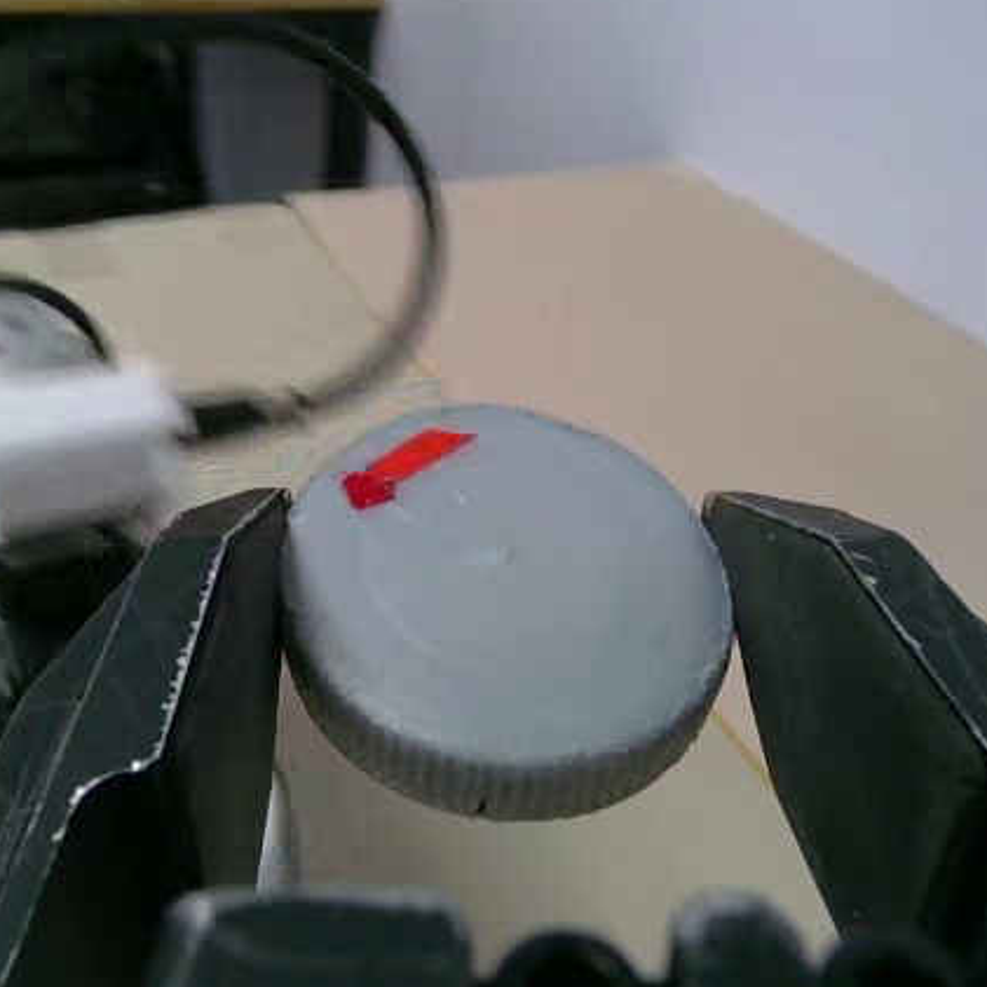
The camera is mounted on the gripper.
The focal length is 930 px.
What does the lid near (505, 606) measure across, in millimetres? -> 43 mm.
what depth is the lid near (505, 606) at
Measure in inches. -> 3.5 in.
